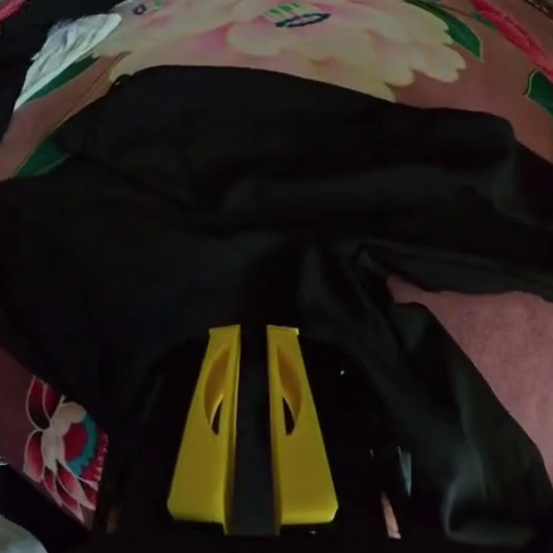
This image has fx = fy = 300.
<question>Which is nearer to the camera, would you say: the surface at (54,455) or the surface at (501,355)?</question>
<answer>The surface at (54,455)</answer>
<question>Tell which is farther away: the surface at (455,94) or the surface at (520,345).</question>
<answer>The surface at (455,94)</answer>
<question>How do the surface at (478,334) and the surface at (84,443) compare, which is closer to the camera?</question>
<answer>The surface at (84,443)</answer>
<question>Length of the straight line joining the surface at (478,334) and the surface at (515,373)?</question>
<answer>72 mm</answer>
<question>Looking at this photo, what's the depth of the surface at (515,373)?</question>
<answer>272 mm</answer>
